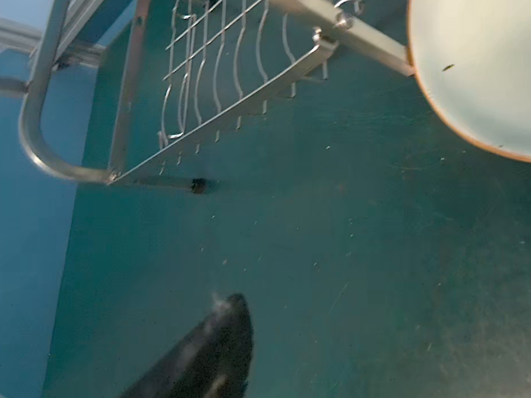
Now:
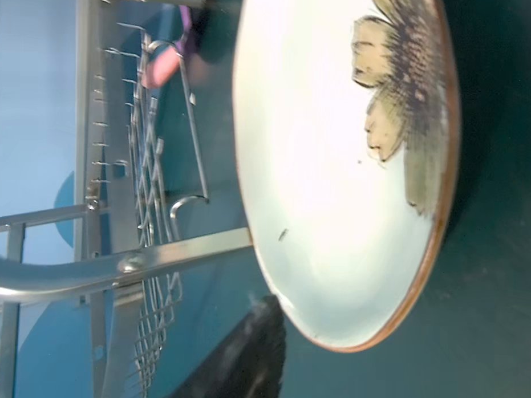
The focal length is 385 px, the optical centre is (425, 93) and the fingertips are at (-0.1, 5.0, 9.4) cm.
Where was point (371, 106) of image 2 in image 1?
out of view
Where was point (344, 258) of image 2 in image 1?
out of view
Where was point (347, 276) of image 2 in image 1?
out of view
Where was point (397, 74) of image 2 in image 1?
out of view
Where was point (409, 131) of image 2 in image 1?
out of view
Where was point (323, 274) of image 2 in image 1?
[500, 109]
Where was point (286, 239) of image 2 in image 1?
[450, 73]
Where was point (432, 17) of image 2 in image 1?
out of view
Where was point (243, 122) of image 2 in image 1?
out of view
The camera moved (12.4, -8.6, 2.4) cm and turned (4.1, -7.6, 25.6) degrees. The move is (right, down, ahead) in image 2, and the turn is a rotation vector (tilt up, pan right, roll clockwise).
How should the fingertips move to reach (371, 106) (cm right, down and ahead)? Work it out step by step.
Match in image 1: out of view, so can't triangulate
Depth: about 16.6 cm
Right of the camera = (x - centre x) * depth / focal length = (371 - 425) * 16.6 / 385 = -2.3 cm
Down from the camera = (y - centre y) * depth / focal length = (106 - 93) * 16.6 / 385 = 0.6 cm
Offset = (right, down, depth) - fingertips = (-2.3, 0.6, 16.6) - (-0.1, 5.0, 9.4) = (-2.2, -4.4, 7.2) cm
Between the fingers? no
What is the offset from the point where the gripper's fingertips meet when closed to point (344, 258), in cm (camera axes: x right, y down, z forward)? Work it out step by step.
Match in image 1: out of view, so can't triangulate
Depth: about 18.4 cm
Right of the camera: about -3.9 cm
Down from the camera: about 7.4 cm
Offset = (right, down, depth) - fingertips = (-3.9, 7.4, 18.4) - (-0.1, 5.0, 9.4) = (-3.8, 2.4, 9.0) cm
Between the fingers? no
